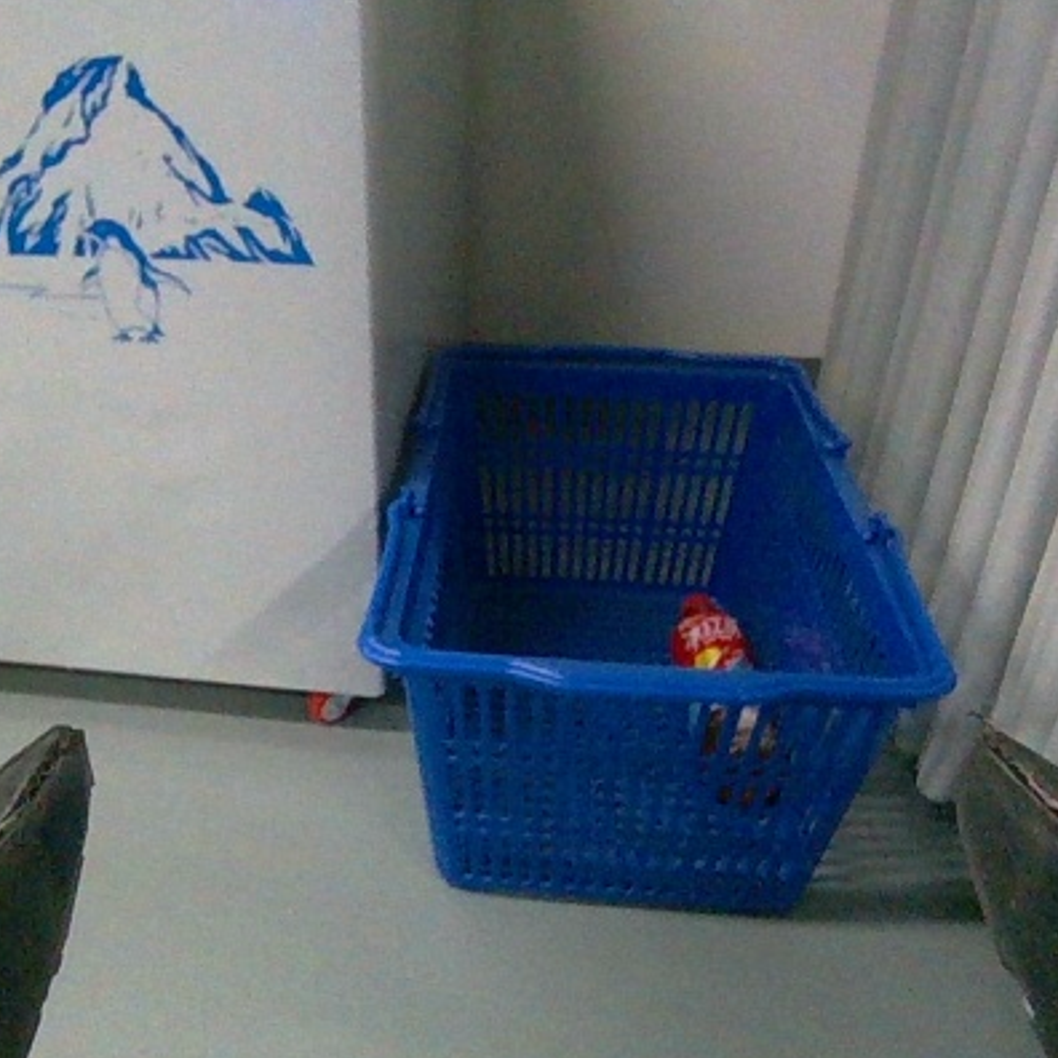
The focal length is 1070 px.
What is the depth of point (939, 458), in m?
0.814
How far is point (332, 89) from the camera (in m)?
0.607
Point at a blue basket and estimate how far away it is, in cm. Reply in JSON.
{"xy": [618, 797], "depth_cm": 70.2}
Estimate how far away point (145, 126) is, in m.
0.630
